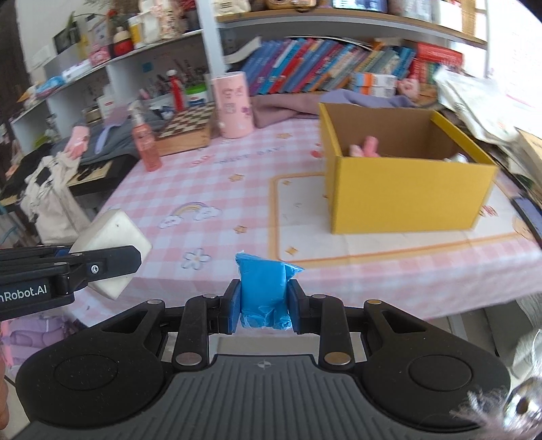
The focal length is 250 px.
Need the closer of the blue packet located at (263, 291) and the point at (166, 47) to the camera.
The blue packet located at (263, 291)
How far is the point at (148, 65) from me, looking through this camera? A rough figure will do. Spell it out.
Eight hundred fifty-four millimetres
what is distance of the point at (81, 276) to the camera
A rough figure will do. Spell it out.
Ninety-eight millimetres
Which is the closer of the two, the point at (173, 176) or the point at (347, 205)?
The point at (347, 205)
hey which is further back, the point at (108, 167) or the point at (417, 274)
The point at (108, 167)
